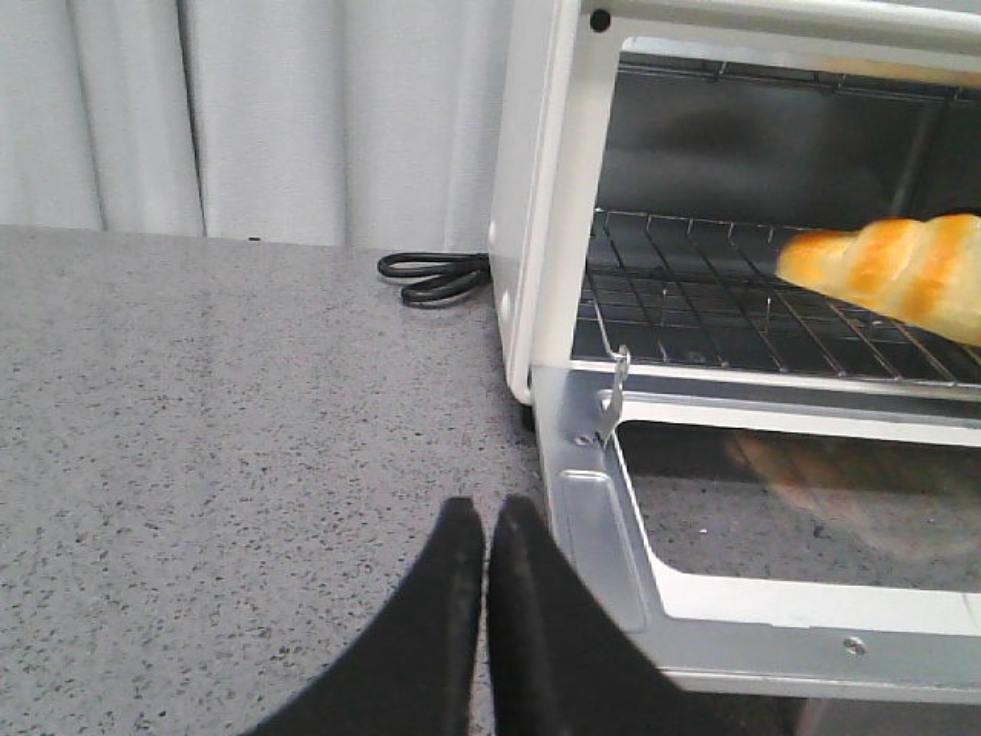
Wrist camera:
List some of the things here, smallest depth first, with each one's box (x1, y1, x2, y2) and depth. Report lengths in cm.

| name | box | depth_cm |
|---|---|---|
| yellow bread | [776, 215, 981, 345] | 32.1 |
| white toaster oven | [489, 0, 981, 704] | 34.5 |
| black power cord | [377, 253, 490, 307] | 53.4 |

